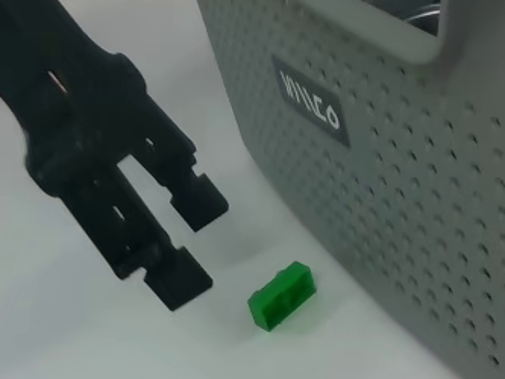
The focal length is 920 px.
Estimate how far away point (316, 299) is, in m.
0.419
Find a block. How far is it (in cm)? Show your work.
Position in the image: (281, 297)
Opposite edges: (254, 319), (310, 271)
Span in the image = sqrt((310 - 254)^2 + (319 - 271)^2) = 74 px
Physical span ≈ 3.4 cm
Distance from the camera = focal length * physical span / span in the image = 920 * 3.4 / 74 = 42.3 cm
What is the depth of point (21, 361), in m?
0.456
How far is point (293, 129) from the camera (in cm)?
38.1
